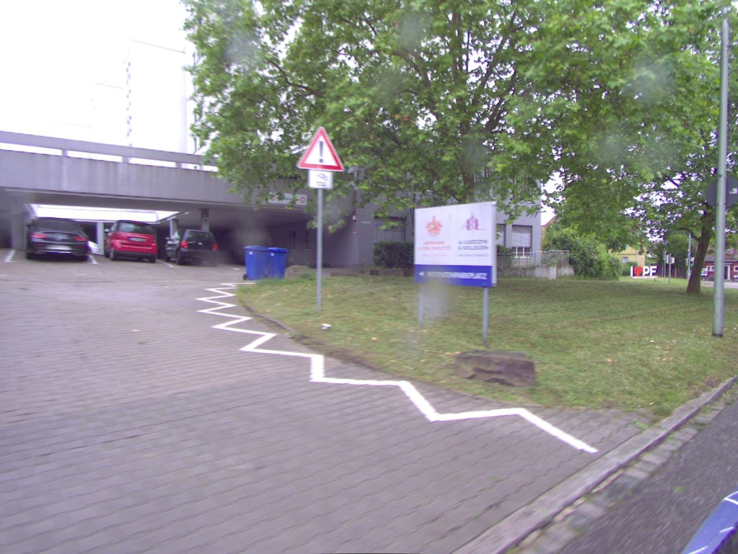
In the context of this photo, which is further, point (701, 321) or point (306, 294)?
point (701, 321)

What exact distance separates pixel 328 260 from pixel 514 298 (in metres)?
16.1

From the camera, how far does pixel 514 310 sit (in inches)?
410

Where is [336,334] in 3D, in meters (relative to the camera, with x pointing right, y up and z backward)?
(-0.50, -0.85, -7.01)

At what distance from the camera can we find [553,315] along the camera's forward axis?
10.2 metres

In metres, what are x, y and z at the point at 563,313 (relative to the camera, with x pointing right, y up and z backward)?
(4.55, -0.82, -10.66)

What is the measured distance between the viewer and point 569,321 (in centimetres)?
958

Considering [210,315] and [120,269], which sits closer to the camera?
[210,315]

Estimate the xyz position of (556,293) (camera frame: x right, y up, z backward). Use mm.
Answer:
(6163, -533, -15071)

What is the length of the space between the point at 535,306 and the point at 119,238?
1493 cm

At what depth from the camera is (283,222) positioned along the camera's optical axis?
107 feet

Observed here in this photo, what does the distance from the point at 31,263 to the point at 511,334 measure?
14.9 metres

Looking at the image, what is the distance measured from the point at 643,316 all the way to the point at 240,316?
962 centimetres

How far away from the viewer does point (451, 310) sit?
32.6ft

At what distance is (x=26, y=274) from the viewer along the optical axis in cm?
1209

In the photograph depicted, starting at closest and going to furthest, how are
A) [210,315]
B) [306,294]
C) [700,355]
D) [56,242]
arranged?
[700,355]
[210,315]
[306,294]
[56,242]

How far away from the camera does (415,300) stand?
11.0 meters

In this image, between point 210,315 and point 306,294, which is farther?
point 306,294

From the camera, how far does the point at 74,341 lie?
587cm

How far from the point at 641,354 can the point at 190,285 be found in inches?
392

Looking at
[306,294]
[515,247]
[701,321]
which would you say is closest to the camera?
[306,294]

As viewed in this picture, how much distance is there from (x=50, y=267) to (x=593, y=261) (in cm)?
3464

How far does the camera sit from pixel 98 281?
11309 millimetres
